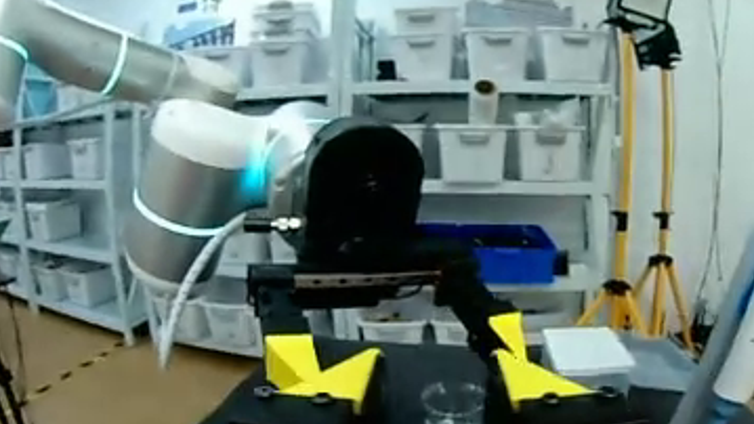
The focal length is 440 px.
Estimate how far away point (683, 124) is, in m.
2.225
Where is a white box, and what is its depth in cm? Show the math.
Location: (469, 150)
Opposite edges: (442, 152), (503, 156)
Apparent size = sqrt((503 - 442)^2 + (156 - 152)^2) = 61 px
Real size: about 24.2 cm
Depth = focal length * real size / apparent size = 440 * 24.2 / 61 = 174.6 cm
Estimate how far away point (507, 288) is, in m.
1.825
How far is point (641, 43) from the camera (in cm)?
191.1
